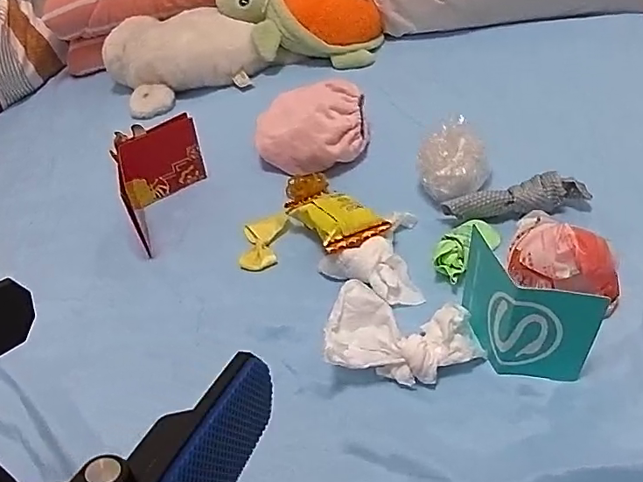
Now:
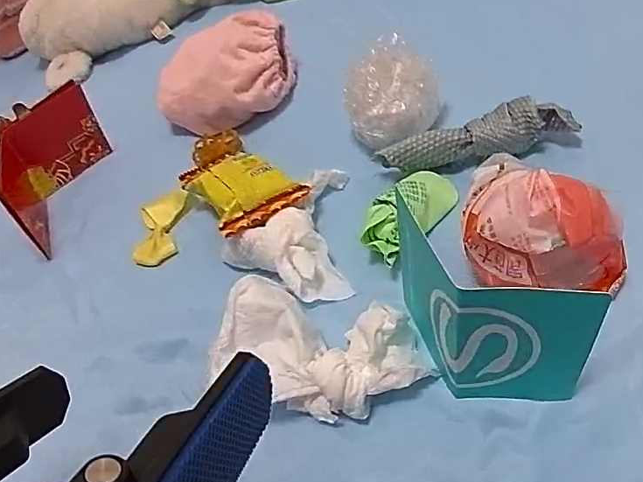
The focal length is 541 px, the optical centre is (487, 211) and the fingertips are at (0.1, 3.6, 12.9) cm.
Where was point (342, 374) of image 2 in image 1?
[423, 349]
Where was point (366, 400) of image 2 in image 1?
[437, 369]
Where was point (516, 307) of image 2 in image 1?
[552, 304]
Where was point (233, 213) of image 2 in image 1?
[335, 235]
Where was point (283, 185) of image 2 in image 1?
[373, 219]
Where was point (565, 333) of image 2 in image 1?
[579, 326]
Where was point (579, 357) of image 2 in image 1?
[583, 352]
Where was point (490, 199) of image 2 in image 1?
[530, 240]
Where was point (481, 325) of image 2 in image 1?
[527, 315]
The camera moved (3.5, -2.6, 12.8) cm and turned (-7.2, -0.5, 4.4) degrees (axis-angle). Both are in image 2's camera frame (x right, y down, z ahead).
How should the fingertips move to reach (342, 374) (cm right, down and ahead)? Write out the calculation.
Same point in image 1: (423, 349)
Lens distortion: too large to triangulate
Depth ≈ 24.6 cm
Right of the camera ≈ -7.0 cm
Down from the camera ≈ 7.9 cm
Offset = (right, down, depth) − fingertips = (-7.0, 7.9, 24.6) − (0.1, 3.6, 12.9) = (-7.1, 4.3, 11.7) cm
Between the fingers? no
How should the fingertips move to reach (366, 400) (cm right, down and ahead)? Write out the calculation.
Same point in image 1: (437, 369)
Lens distortion: noticeable, but triangulation still works here
With the camera's turn undone = (437, 369) rotated by (7.2, 0.5, -4.4) degrees = (452, 301)
Disparity in y = 301 − 400 = -99 px
Pixels from centre = 301 − 211 = 90 px
Depth = (focal length × move down − pixels from centre × move ahead) / disparity = (541 × (-2.6) − 90 × 12.8) / (-99) = (-1406.6 − 1152) / (-99) = -2558.6 / (-99) = 25.8 cm
Right of the camera ≈ -6.2 cm
Down from the camera ≈ 9.6 cm
Offset = (right, down, depth) − fingertips = (-6.2, 9.6, 25.8) − (0.1, 3.6, 12.9) = (-6.3, 6.0, 12.9) cm
Between the fingers? no
